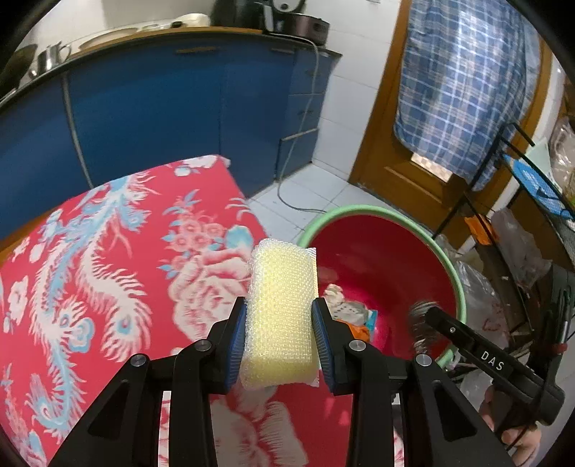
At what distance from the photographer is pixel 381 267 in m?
0.381

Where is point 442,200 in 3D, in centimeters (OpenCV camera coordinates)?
(93.1, -26.4, 103.5)

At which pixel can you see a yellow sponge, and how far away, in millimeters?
[282,309], 105 millimeters

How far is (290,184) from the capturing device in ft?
4.098

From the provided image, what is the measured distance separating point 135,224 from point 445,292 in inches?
16.74

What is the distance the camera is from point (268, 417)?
4.83 inches

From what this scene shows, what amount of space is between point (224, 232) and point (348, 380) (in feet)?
0.633

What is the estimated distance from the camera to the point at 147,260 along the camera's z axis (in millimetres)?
191

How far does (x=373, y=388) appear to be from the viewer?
53 millimetres

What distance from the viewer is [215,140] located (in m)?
0.691

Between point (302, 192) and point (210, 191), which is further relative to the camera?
point (302, 192)

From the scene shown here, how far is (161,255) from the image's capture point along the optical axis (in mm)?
198

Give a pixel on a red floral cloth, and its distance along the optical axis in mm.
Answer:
(108, 269), 175 mm

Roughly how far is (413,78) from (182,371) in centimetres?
129.1

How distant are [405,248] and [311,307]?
0.282m

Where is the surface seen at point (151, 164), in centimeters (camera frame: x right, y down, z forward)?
(-38.3, -23.8, 53.5)

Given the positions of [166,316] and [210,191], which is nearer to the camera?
[166,316]

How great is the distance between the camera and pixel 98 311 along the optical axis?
0.480 ft

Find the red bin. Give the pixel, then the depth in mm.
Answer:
(383,258), 363 mm

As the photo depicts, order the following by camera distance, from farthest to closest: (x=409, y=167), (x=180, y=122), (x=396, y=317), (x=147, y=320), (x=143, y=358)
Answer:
(x=409, y=167) → (x=180, y=122) → (x=396, y=317) → (x=147, y=320) → (x=143, y=358)
